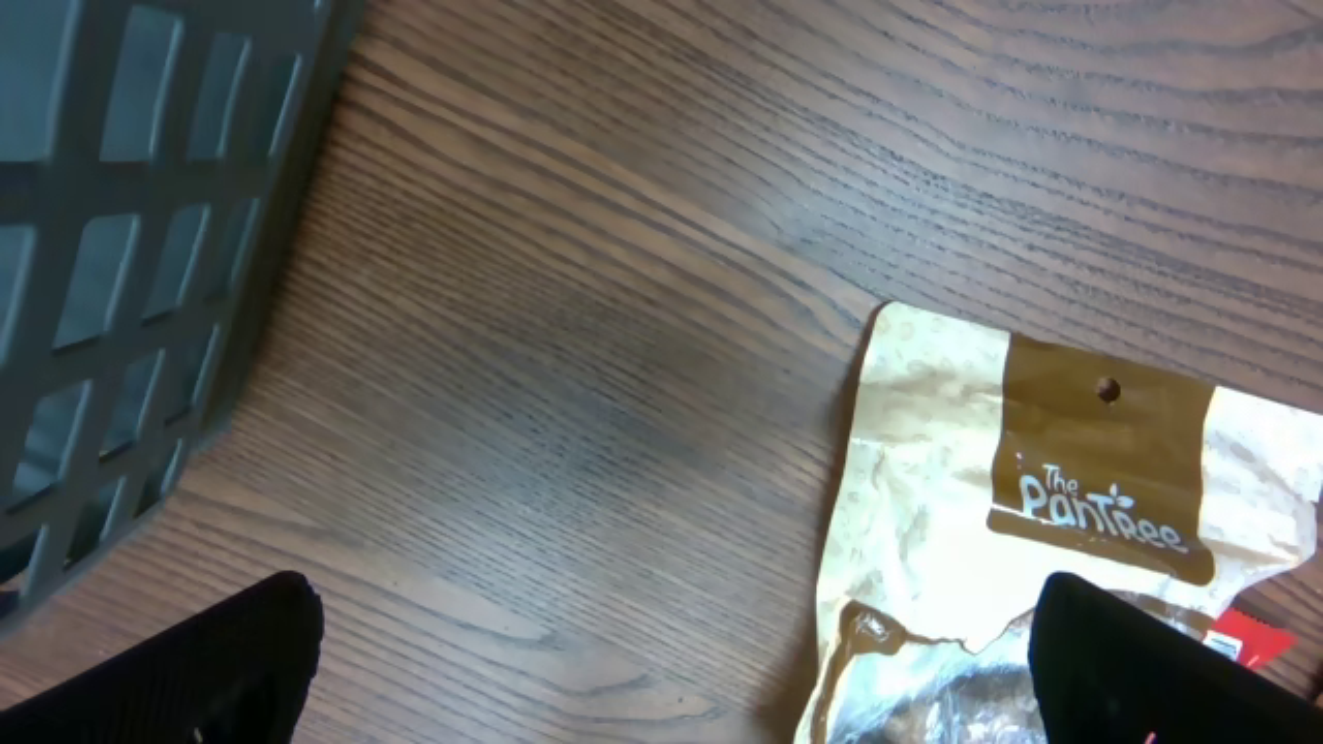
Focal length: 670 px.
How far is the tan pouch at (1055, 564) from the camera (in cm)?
19.5
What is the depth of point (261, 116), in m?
0.154
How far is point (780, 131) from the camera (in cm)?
20.3
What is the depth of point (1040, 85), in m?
0.195
